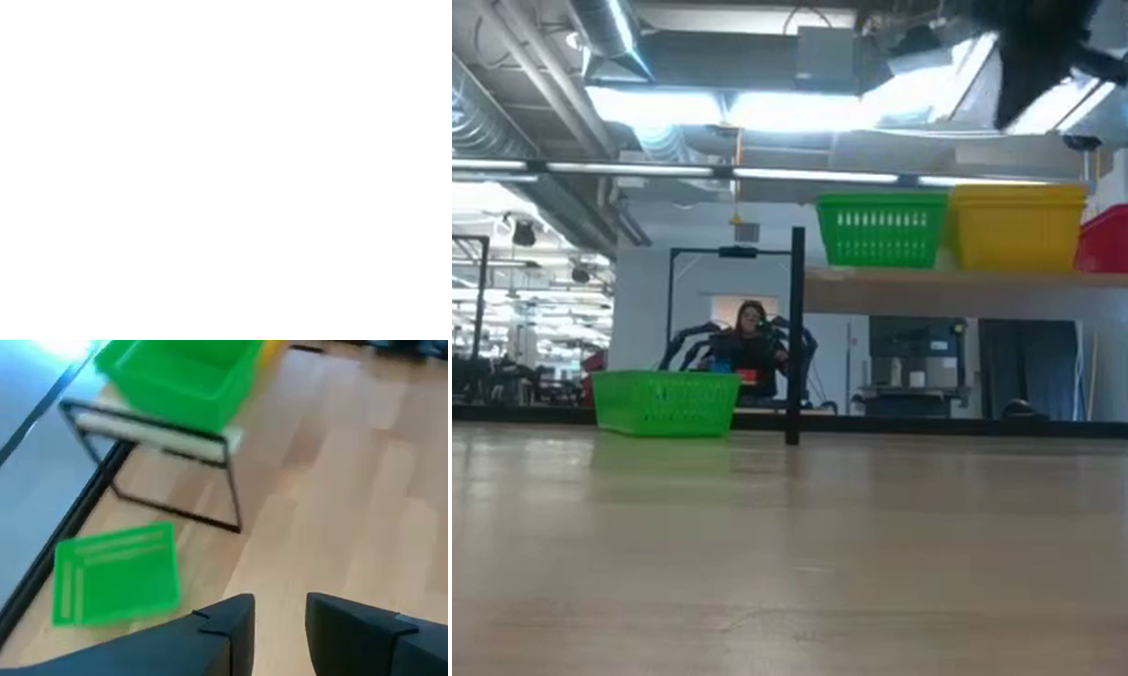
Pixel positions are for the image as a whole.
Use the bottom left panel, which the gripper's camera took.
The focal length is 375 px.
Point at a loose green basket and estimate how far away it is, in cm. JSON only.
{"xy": [117, 575], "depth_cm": 51.2}
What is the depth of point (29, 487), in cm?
176.0
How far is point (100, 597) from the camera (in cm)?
49.8
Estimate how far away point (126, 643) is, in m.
0.06
